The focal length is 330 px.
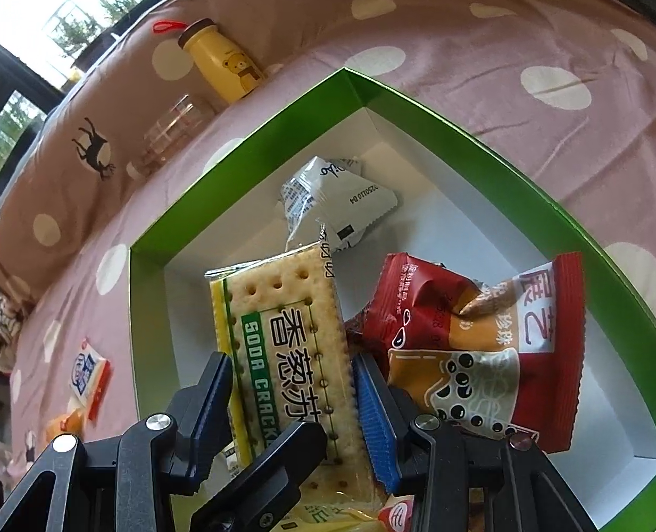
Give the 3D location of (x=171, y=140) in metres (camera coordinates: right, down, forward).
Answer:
(-0.228, -0.192, 0.424)

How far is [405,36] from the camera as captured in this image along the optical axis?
0.32 m

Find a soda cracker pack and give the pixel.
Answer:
(293, 337)

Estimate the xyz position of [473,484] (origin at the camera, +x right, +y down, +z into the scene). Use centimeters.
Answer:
(4.0, 5.6, 6.6)

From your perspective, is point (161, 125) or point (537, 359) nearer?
point (537, 359)

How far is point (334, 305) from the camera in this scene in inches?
4.55

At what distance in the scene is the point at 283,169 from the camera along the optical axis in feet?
0.74

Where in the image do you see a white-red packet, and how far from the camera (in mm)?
(91, 372), 279 mm

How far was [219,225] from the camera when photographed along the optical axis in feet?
0.77

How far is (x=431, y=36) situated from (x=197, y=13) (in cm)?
34.2

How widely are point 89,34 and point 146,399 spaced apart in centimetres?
133.0

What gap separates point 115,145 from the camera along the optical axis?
1.433ft

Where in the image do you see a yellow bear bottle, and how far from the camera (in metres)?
(224,64), 0.376 metres

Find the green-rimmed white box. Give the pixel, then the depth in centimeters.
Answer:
(450, 130), 13.1 centimeters

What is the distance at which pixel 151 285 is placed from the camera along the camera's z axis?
21.1 centimetres

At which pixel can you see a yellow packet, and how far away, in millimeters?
[325, 529], 119 millimeters

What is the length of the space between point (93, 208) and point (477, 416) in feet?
2.08

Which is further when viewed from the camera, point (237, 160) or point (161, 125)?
point (161, 125)

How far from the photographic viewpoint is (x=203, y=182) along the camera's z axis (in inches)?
8.11

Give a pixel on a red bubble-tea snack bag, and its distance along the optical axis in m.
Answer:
[479, 337], 0.096 m

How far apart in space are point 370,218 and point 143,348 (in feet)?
0.52

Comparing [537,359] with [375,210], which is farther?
[375,210]

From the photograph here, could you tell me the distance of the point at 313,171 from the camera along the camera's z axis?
0.624 ft
